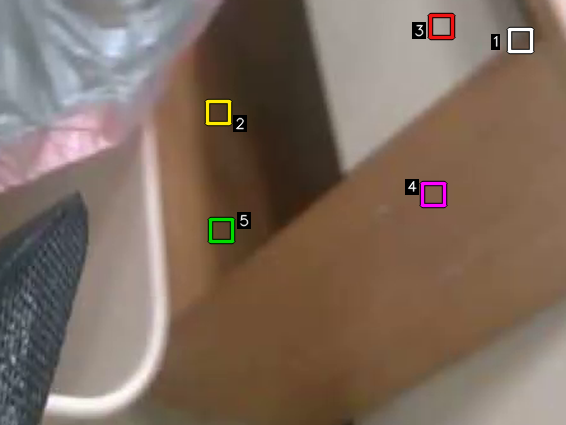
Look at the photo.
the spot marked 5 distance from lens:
706mm
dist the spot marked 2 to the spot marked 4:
375mm
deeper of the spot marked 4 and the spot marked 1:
the spot marked 4
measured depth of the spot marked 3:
429mm
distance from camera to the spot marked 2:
784mm
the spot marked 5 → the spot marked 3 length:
350mm
